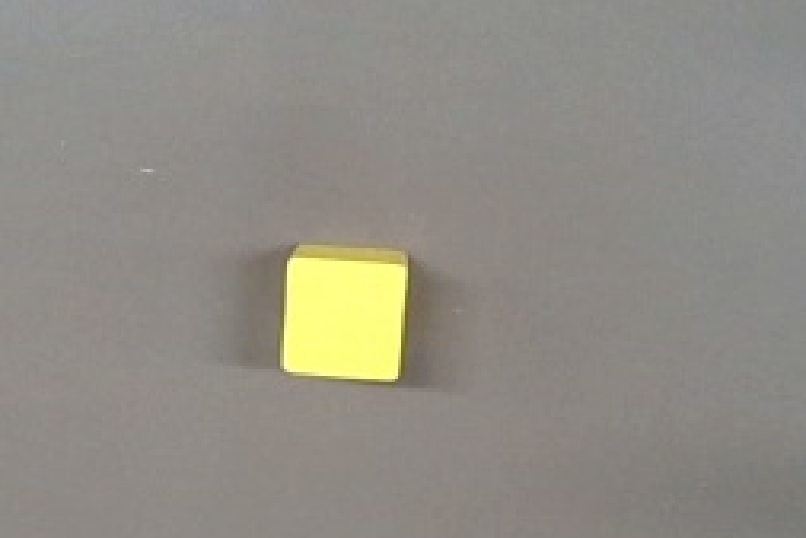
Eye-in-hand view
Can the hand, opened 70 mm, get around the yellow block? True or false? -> True
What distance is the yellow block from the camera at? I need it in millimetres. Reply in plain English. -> I'd estimate 522 mm.
